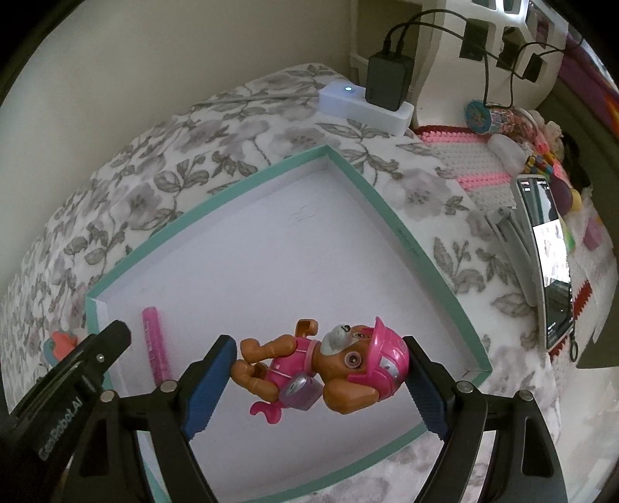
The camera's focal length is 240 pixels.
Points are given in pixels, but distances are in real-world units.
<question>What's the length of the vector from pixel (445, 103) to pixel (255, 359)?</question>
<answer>359 millimeters.</answer>
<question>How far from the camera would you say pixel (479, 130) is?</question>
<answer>237 millimeters.</answer>
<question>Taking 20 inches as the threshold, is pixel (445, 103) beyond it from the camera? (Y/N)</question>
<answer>N.</answer>
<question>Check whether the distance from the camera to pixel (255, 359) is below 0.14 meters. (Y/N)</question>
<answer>Y.</answer>
